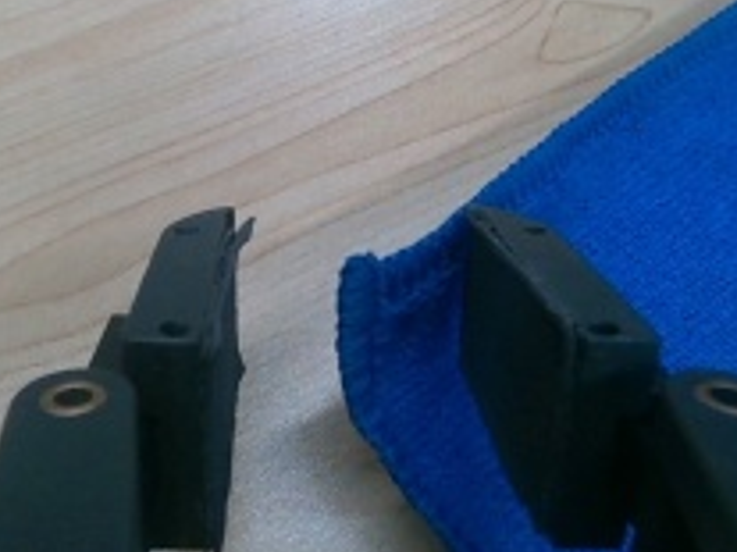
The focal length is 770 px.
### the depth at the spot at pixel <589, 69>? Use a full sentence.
The spot at pixel <589, 69> lies at roughly 16.4 centimeters from the camera.

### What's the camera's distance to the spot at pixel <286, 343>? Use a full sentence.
From the lens, the spot at pixel <286, 343> is about 12.6 centimeters away.

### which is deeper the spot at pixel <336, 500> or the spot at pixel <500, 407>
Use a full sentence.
When the spot at pixel <336, 500> and the spot at pixel <500, 407> are compared by camera distance, the farther is the spot at pixel <336, 500>.

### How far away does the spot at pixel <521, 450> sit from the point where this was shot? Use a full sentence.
From the lens, the spot at pixel <521, 450> is about 8.4 centimeters away.

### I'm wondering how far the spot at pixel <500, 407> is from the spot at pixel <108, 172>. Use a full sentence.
The vector from the spot at pixel <108, 172> to the spot at pixel <500, 407> has a length of 8.4 centimeters.

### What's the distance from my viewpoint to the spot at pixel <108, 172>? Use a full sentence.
In camera coordinates, the spot at pixel <108, 172> has a depth of 13.6 centimeters.

